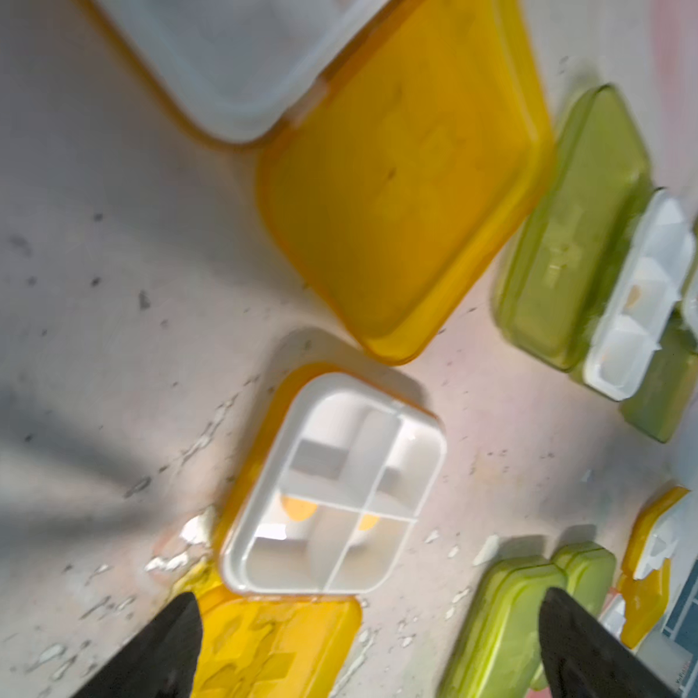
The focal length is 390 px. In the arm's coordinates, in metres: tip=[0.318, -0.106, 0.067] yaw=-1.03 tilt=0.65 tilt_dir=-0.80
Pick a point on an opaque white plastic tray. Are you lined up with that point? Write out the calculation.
Opaque white plastic tray: at (318, 534)
Where the gripper would land, going straight down: (290, 502)
Gap right in the picture ≈ 0.009 m
Gap up in the picture ≈ -0.017 m
Picture right, in the arm's axes = (cos(yaw), sin(yaw)) = (cos(-1.03), sin(-1.03)) = (0.515, -0.857)
Picture up, in the arm's axes = (-sin(yaw), cos(yaw)) = (0.857, 0.515)
Move = gap right * picture right + gap up * picture up = 0.009 * (0.515, -0.857) + (-0.017) * (0.857, 0.515) = (-0.010, -0.016) m
Goal = tip + move = (0.318, -0.106) + (-0.010, -0.016) = (0.308, -0.122) m
Distance to move = sqrt((-0.010)^2 + (-0.016)^2) = 0.019 m
Lined up (within 0.02 m)? 0.019 < 0.02, so yes
